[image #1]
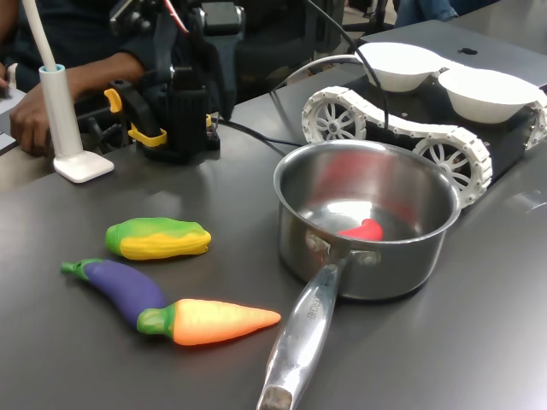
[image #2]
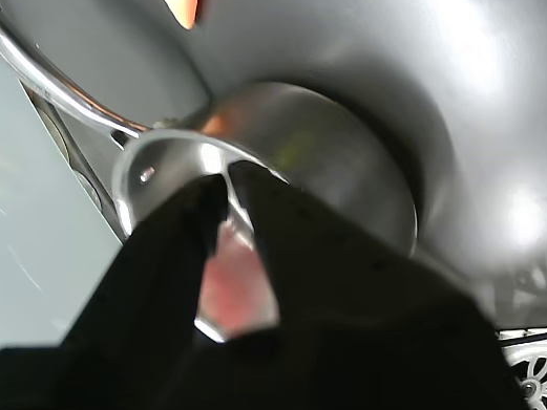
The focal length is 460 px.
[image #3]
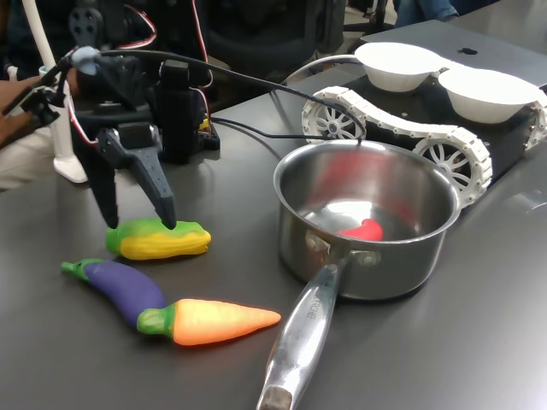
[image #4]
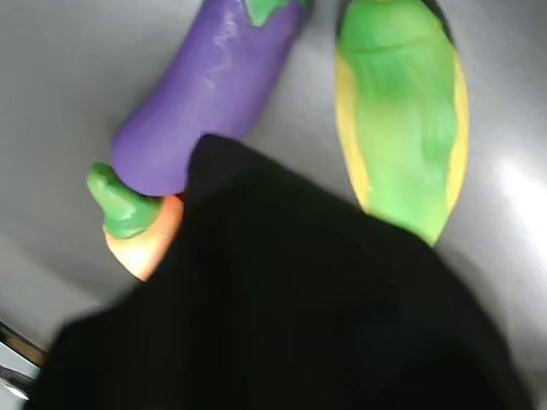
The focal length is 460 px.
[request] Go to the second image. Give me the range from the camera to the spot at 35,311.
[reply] 49.6 centimeters
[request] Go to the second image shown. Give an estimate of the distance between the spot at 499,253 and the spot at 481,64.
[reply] 13.7 centimeters
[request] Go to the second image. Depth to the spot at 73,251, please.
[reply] 54.2 centimeters
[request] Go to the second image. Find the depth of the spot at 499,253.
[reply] 28.6 centimeters
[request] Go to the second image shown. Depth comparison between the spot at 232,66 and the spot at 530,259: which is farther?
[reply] the spot at 232,66
